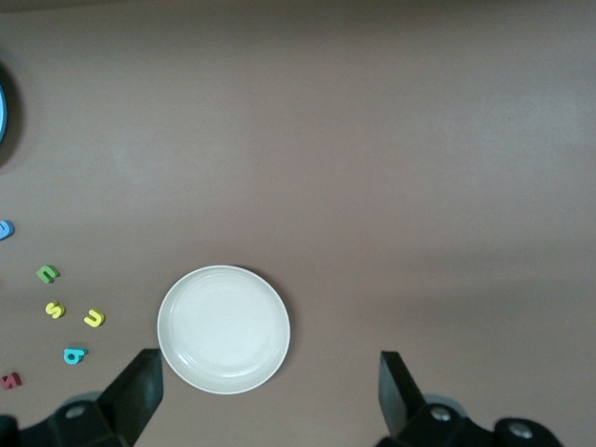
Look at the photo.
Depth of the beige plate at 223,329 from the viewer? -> The depth of the beige plate at 223,329 is 57 cm.
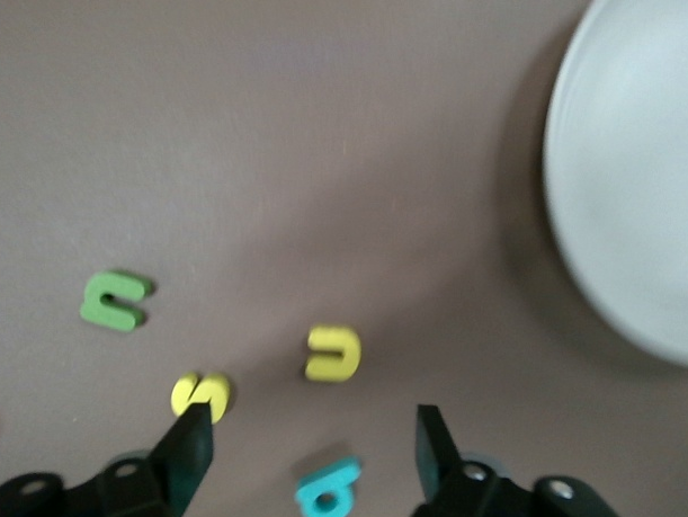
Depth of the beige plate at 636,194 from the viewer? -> The depth of the beige plate at 636,194 is 21 cm.
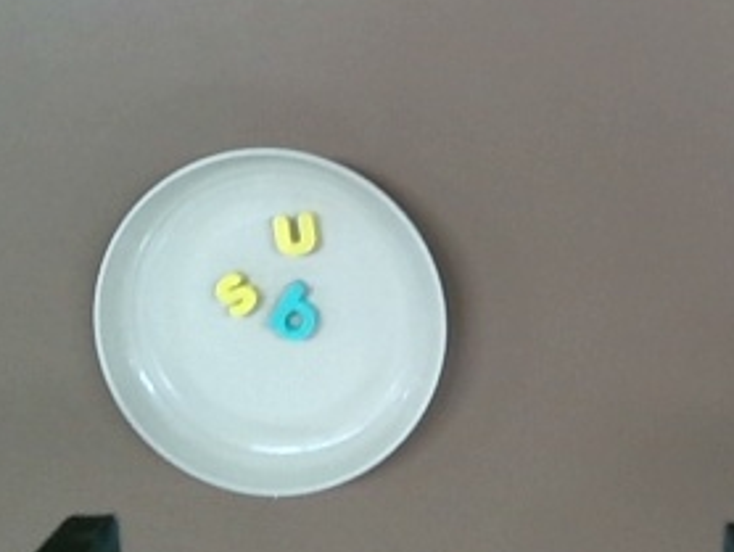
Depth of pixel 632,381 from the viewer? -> The depth of pixel 632,381 is 59 cm.
